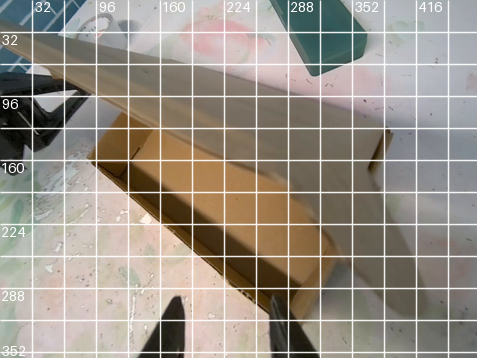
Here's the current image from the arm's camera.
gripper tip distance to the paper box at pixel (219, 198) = 7.4 inches
